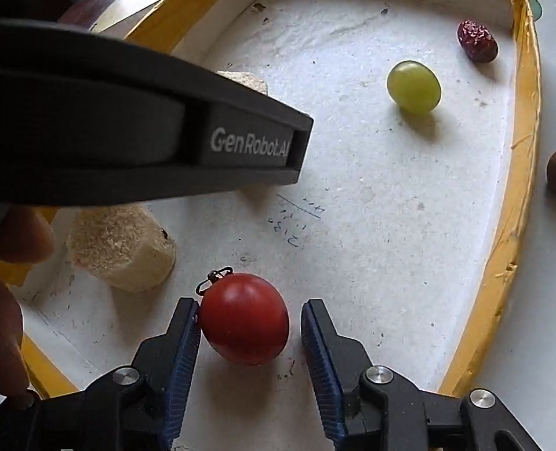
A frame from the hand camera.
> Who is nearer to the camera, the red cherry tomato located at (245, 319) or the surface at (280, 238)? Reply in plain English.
The red cherry tomato located at (245, 319) is closest.
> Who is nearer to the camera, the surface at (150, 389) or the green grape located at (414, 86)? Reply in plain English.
The surface at (150, 389) is closest.
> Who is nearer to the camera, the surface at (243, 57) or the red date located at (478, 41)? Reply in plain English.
The red date located at (478, 41) is closest.
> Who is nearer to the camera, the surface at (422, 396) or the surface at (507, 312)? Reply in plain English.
The surface at (422, 396) is closest.
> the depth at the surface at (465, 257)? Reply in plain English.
Maybe 0.129 m.
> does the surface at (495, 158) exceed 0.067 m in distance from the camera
yes
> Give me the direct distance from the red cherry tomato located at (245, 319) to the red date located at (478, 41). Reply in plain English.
I get 0.182 m.
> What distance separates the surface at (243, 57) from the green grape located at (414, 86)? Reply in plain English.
It comes to 0.103 m.
